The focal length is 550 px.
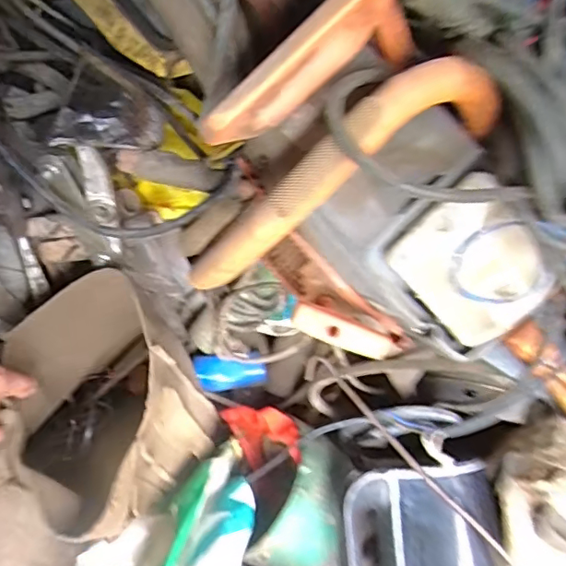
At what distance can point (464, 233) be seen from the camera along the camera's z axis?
0.347 meters

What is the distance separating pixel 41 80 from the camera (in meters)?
0.741

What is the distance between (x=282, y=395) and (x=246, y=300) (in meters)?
0.157

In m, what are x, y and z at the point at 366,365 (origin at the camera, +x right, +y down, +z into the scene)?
(0.098, 0.097, 0.642)

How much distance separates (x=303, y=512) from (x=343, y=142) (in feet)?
1.483

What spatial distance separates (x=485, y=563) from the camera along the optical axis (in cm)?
59.8

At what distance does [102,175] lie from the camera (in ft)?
1.858

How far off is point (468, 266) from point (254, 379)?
46.0 centimetres

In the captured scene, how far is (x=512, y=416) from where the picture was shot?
23.70 inches

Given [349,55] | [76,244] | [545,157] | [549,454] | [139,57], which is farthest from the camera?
[139,57]

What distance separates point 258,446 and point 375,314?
39.1 cm

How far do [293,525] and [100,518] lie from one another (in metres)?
0.225

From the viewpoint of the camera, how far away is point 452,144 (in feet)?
1.175

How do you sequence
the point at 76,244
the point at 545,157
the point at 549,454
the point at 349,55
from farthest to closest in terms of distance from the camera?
the point at 76,244 > the point at 549,454 > the point at 349,55 > the point at 545,157

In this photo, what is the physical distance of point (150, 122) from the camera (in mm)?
619

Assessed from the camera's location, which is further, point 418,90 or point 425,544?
point 425,544

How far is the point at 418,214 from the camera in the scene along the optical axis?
0.356 meters

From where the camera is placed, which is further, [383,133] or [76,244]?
[76,244]

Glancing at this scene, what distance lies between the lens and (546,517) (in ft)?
1.650

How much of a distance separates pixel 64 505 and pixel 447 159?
0.442 m

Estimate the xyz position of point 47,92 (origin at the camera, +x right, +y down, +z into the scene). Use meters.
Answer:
(-0.318, -0.257, 0.739)

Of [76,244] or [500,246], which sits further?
[76,244]

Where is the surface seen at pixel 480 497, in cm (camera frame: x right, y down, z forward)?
(21.6, 23.4, 59.8)
